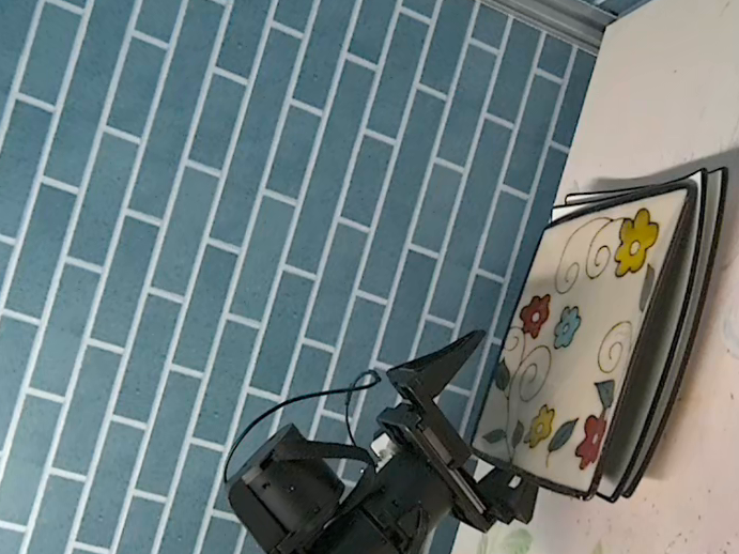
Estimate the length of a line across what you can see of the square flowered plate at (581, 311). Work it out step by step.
True size: about 21.3 cm
Opposite edges: (525, 473), (626, 195)
Size in the image = sqrt((626 - 525)^2 + (473 - 195)^2) = 296 px
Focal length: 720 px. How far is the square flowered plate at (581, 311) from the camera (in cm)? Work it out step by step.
Distance from the camera = focal length * true size / size in the image = 720 * 21.3 / 296 = 51.8 cm
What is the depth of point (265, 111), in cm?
74.4
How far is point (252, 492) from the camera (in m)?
0.47
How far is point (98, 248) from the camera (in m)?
0.72
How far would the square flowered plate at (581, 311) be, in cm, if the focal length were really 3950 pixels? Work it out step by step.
Distance from the camera = focal length * true size / size in the image = 3950 * 21.3 / 296 = 284.2 cm
